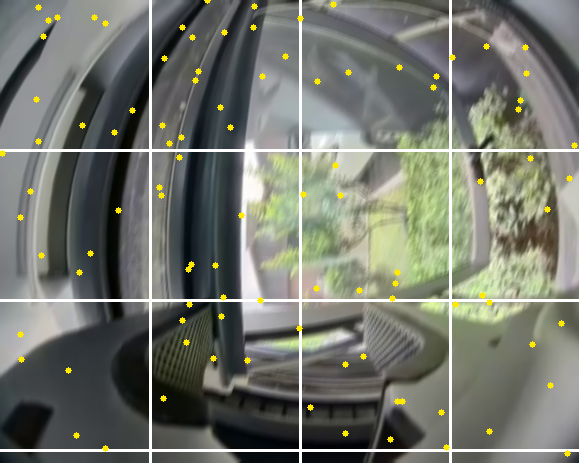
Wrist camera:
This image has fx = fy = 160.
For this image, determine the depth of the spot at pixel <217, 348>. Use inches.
~3.1 inches
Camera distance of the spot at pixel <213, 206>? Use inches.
~3.2 inches
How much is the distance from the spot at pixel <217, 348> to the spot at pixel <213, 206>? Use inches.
~3.1 inches
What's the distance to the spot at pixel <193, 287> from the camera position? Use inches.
~3.2 inches
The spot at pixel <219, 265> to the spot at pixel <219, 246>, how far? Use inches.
~0.4 inches
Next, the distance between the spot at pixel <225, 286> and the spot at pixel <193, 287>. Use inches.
~0.8 inches
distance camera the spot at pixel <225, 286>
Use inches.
~3.2 inches
